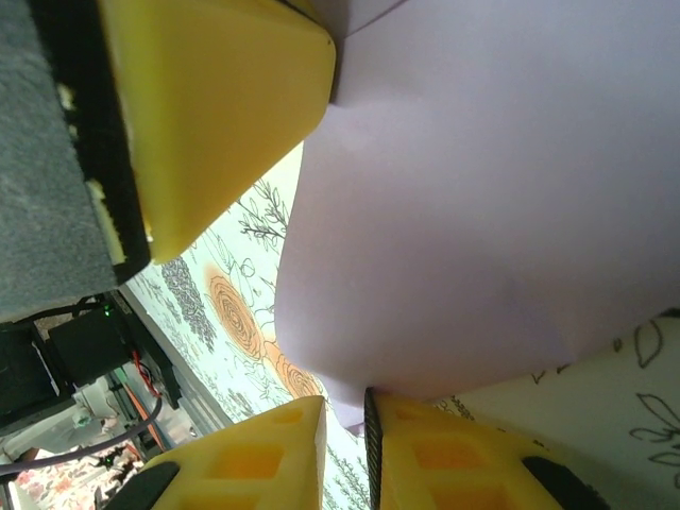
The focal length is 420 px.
- For this image, is pixel 268,381 less than 30cm away from the camera?
- yes
- Which is closer to the camera if you compare pixel 227,270 and pixel 471,384?
- pixel 471,384
- Of the two, pixel 292,180 and pixel 197,357, which one is farther back?
- pixel 197,357
